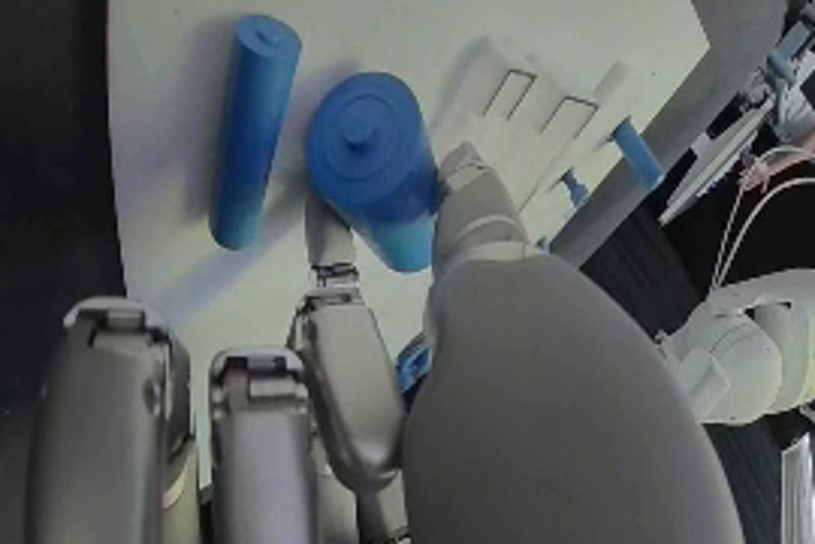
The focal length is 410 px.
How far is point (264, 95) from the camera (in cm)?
7.6
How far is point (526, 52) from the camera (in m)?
0.144
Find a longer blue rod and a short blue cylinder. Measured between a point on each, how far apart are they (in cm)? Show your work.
Longer blue rod: pixel (252, 131), depth ~ 8.1 cm
Short blue cylinder: pixel (378, 158), depth ~ 10.2 cm
Difference in the image plane ~ 2.6 cm
Depth difference = 10.2 - 8.1 = 2.1 cm
Distance = sqrt(difference in the image plane**2 + depth difference**2) = sqrt(2.6**2 + 2.1**2) = 3.3 cm
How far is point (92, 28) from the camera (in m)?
0.057
